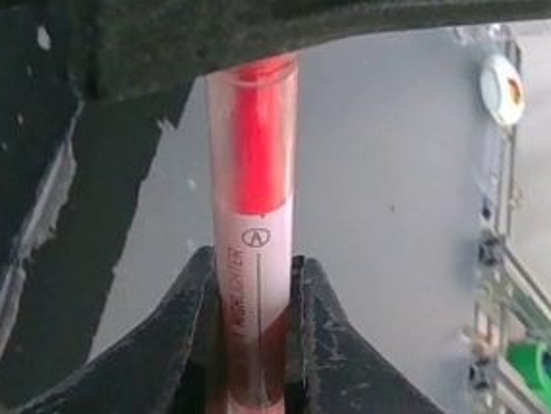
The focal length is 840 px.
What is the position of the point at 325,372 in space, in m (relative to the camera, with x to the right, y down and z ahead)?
(0.006, 0.018, 0.091)

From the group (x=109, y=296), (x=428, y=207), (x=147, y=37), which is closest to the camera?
(x=147, y=37)

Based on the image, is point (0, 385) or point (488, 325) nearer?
point (0, 385)

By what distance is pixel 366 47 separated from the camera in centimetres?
65.4

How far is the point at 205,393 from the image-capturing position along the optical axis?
86 millimetres

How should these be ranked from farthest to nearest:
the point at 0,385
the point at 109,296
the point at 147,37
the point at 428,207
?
the point at 428,207
the point at 109,296
the point at 0,385
the point at 147,37

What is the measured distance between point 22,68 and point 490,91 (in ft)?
1.847

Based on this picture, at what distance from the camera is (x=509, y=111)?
83.8 centimetres

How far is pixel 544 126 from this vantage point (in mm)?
1331

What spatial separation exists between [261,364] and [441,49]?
0.720 metres

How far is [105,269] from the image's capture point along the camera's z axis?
39.7 cm

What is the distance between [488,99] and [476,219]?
0.134 metres

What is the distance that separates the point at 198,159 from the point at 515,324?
476mm

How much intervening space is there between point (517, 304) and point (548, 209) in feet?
2.766

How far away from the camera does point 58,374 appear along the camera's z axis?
36.6cm

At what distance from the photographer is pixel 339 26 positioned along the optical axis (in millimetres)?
74

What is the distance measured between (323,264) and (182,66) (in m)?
0.495

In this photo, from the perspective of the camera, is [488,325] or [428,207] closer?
[428,207]

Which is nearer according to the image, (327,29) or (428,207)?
(327,29)

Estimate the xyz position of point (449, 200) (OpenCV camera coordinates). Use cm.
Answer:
(15.5, -0.6, 73.7)

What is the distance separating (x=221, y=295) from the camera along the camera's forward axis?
0.378ft

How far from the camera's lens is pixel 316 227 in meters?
0.553

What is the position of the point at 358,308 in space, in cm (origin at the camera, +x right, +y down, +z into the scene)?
(5.8, 6.9, 57.9)
